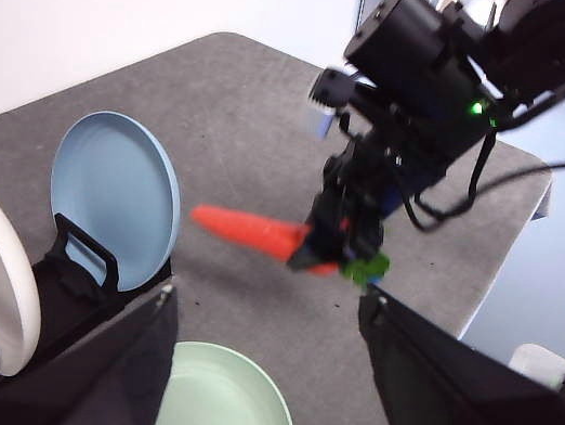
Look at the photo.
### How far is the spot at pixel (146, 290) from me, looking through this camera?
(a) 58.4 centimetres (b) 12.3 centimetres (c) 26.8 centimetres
a

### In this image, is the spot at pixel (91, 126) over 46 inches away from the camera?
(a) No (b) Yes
a

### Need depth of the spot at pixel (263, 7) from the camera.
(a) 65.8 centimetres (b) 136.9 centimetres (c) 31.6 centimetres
b

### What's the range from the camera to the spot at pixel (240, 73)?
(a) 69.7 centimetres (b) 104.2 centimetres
b

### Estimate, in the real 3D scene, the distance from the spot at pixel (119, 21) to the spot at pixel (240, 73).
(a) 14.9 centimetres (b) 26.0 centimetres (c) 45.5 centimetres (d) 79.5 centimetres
b

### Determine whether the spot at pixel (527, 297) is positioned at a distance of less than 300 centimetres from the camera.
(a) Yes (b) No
a

